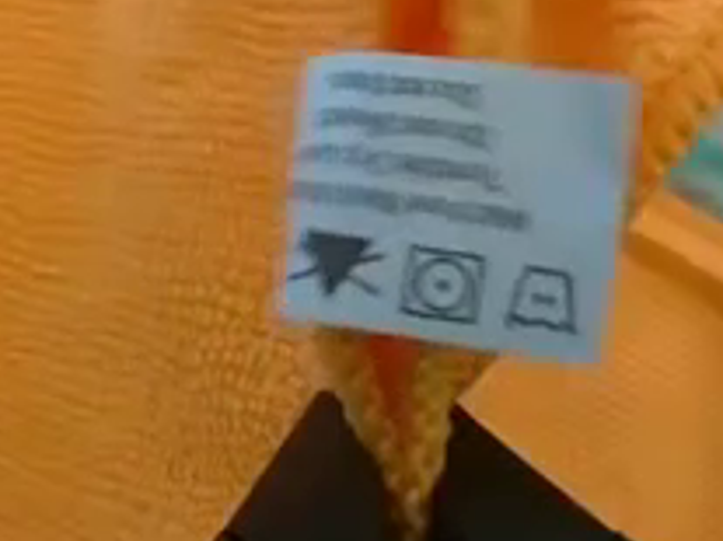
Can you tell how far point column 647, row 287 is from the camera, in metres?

about 0.191m

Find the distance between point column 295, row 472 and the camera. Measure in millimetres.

about 87mm

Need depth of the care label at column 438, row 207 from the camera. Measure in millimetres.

about 82mm

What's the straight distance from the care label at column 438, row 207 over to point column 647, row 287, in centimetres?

about 11.7cm

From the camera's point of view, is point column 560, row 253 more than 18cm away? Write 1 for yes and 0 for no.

0

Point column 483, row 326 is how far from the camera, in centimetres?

about 8.1cm

